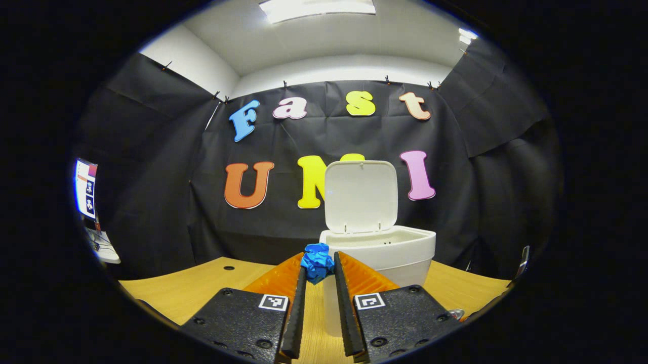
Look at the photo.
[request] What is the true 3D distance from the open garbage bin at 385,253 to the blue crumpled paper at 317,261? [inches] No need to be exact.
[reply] About 4 inches.
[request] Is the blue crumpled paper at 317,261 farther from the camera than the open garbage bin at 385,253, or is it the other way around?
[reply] The open garbage bin, it's more distant.
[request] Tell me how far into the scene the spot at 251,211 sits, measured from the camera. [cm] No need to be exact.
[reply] I'd estimate 74 centimetres.
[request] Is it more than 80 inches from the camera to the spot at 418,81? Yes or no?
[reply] no
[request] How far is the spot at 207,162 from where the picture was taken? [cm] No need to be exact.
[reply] 80 centimetres.
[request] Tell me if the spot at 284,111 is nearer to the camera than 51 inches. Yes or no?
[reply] yes
